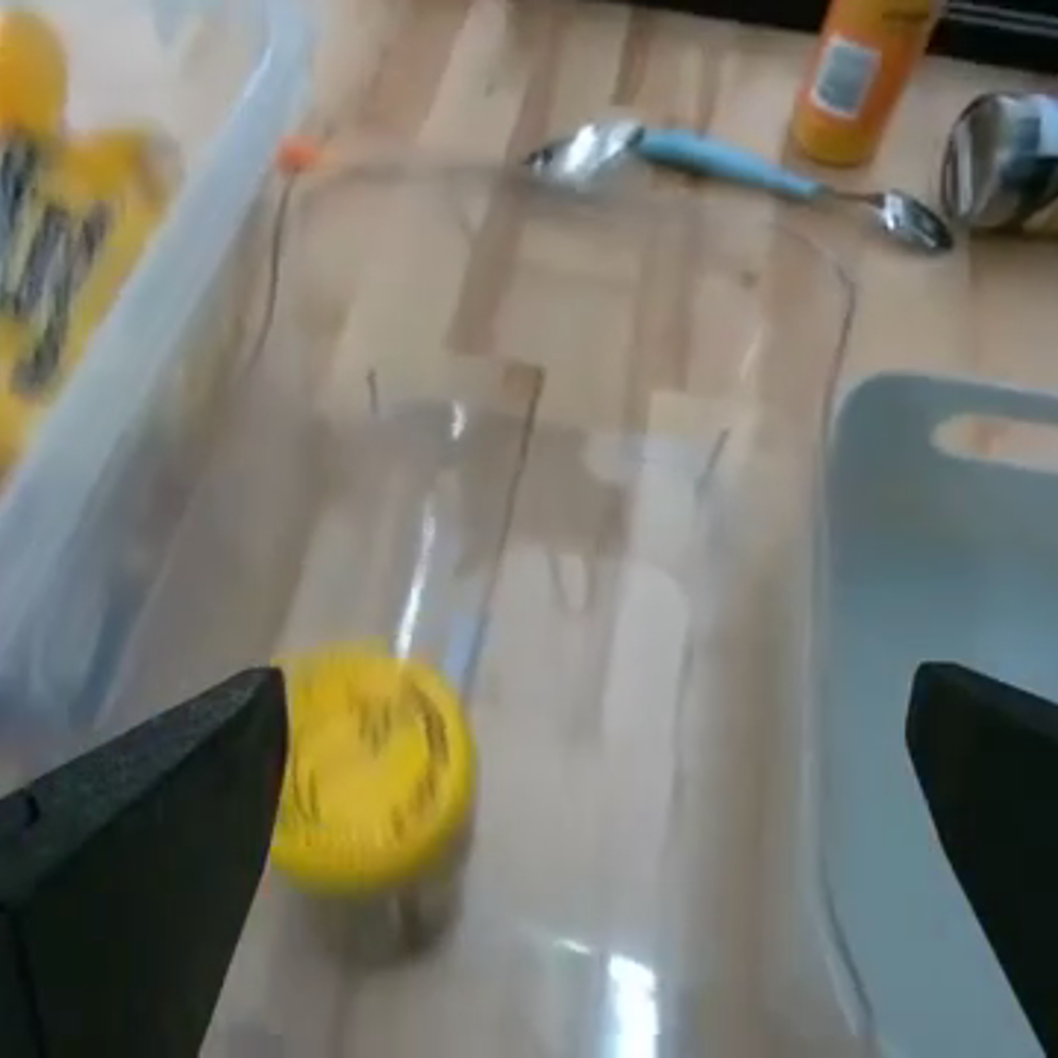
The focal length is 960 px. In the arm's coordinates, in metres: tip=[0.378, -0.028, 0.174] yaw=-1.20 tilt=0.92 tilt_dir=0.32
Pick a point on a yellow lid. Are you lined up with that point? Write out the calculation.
Yellow lid: at (360, 771)
Going straight down, the gripper lands at: (507, 966)
Error right in the image ≈ -0.035 m
Error up in the image ≈ 0.019 m
Image right, in the arm's axes = (cos(yaw), sin(yaw)) = (cos(-1.20), sin(-1.20)) = (0.362, -0.932)
Image up, in the arm's axes = (-sin(yaw), cos(yaw)) = (0.932, 0.362)
Move = error right · image right + error up · image up = -0.035 · (0.362, -0.932) + 0.019 · (0.932, 0.362) = (0.005, 0.039) m
New position = tip + move = (0.378, -0.028) + (0.005, 0.039) = (0.383, 0.011) m
Length of the move = √(0.005² + 0.039²) = 0.039 m
Lined up (within 0.02 m)? 0.039 ≥ 0.02, so no
